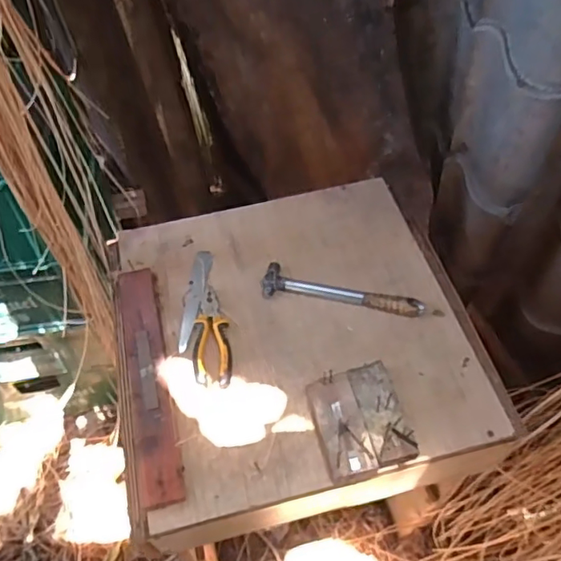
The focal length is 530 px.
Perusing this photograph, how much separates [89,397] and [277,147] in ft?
2.780

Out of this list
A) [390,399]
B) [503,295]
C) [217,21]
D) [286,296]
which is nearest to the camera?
[390,399]

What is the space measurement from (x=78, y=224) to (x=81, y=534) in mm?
866

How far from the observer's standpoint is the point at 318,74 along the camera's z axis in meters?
0.927

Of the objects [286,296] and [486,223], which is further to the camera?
[486,223]

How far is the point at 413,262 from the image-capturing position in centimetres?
80.7

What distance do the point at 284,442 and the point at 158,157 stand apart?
801 mm

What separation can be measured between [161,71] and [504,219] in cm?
71.4

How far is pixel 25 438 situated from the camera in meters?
1.383

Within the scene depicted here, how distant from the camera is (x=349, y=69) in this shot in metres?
0.907

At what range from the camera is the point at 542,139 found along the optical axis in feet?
2.734

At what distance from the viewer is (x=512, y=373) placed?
4.168 ft

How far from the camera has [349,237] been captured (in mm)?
846

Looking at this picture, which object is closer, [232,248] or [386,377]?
[386,377]

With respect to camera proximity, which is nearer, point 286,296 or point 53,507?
point 286,296

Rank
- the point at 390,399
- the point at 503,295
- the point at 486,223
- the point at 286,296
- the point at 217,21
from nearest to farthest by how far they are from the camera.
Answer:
the point at 390,399 < the point at 286,296 < the point at 217,21 < the point at 486,223 < the point at 503,295

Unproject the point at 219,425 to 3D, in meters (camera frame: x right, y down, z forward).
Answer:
(-0.078, 0.186, 0.685)

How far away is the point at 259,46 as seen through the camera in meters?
0.917

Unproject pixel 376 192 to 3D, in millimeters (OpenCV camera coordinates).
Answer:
(163, -149, 906)

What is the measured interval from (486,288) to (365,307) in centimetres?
54.3

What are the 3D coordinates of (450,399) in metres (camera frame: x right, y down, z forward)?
(0.222, 0.155, 0.697)

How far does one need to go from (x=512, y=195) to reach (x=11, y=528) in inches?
53.09

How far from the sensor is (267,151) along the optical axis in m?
1.073
